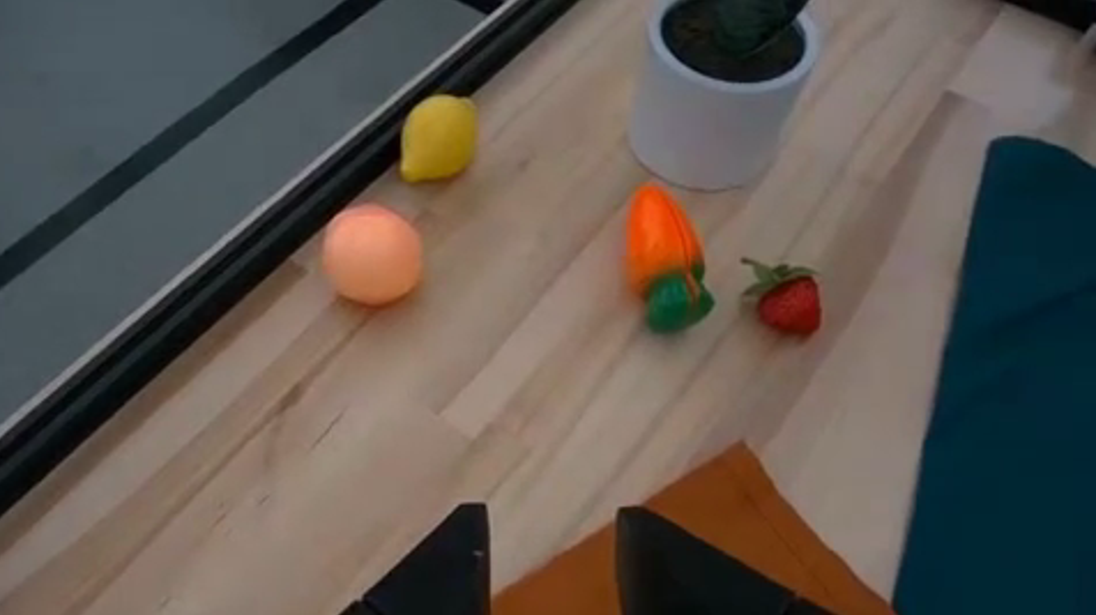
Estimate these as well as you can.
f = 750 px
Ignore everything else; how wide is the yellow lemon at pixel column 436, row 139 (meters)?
0.045 meters
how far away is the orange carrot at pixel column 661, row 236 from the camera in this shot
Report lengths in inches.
15.6 inches
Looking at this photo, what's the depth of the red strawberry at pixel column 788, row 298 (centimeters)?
39.1 centimeters
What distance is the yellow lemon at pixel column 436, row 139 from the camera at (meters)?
0.433 meters
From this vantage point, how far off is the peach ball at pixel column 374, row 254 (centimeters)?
38.3 centimeters
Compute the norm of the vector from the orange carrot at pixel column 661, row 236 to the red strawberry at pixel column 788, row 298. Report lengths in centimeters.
7.4 centimeters
